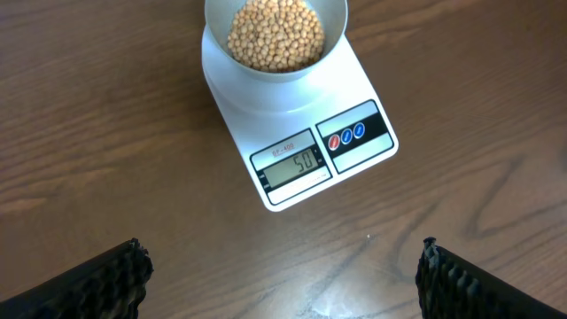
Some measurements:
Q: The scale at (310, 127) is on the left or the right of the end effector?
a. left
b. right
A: b.
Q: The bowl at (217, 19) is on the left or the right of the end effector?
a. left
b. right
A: a.
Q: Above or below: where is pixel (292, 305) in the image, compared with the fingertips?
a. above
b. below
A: b.
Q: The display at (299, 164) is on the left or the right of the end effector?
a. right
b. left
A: a.
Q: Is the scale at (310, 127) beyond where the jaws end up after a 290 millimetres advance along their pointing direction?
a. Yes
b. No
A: b.
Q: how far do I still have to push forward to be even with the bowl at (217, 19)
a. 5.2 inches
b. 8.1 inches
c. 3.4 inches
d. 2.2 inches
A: b.
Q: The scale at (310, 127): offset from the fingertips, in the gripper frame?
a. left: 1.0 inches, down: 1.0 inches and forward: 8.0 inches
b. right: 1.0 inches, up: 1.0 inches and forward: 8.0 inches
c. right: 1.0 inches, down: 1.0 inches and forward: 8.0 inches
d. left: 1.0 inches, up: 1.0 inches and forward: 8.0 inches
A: c.
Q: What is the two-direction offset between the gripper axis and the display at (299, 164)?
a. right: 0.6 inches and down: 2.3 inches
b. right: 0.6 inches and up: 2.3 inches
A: a.
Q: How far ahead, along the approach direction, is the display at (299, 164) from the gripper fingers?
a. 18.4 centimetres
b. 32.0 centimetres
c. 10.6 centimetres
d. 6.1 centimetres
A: a.
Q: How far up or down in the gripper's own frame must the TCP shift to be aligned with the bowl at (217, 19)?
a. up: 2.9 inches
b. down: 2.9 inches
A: a.
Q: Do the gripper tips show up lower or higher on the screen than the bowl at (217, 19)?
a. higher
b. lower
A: b.
